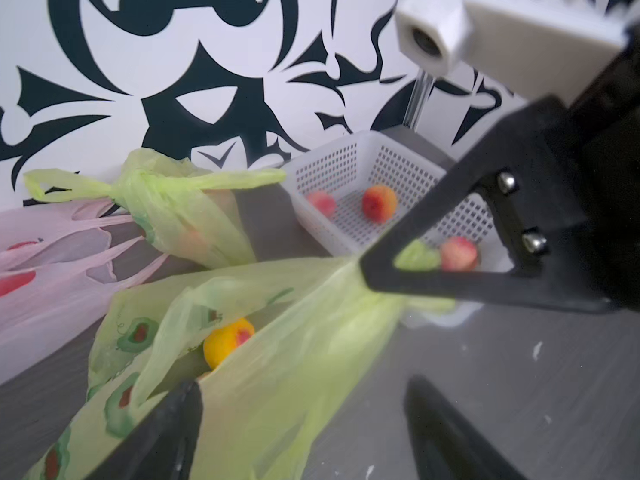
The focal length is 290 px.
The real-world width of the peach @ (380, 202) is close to 64 millimeters.
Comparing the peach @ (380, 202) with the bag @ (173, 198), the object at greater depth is the peach.
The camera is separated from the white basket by 618 millimeters.
